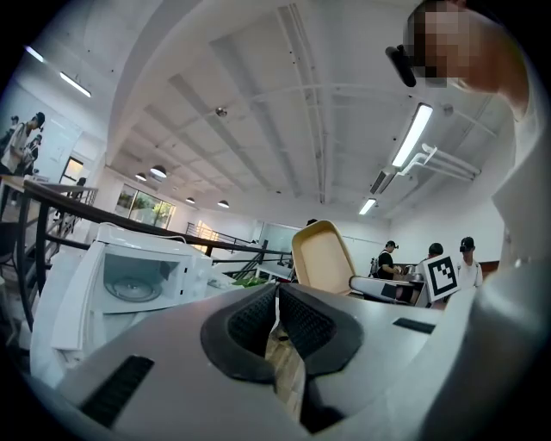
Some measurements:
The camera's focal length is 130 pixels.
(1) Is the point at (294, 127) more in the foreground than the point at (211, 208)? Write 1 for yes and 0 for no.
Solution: 1
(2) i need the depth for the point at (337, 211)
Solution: approx. 5.25 metres
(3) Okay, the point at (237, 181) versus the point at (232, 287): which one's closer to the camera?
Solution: the point at (232, 287)
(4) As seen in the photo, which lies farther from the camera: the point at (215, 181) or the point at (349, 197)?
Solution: the point at (215, 181)
